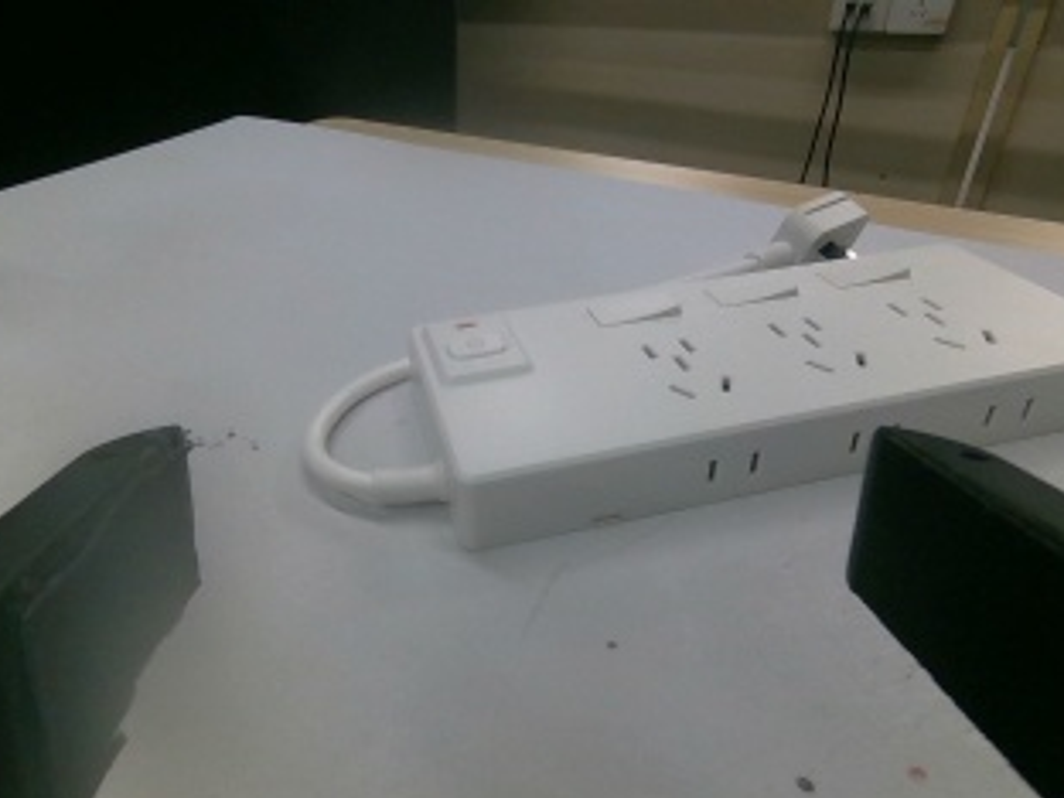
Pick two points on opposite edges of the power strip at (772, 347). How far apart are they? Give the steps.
Actual size ≈ 24.9 cm
Edge pixels: (305, 444), (1049, 290)
Apparent size = √((1049 − 305)² + (444 − 290)²) = 760 px
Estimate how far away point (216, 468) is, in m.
0.236
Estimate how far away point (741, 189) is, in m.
0.469
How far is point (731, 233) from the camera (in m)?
0.360
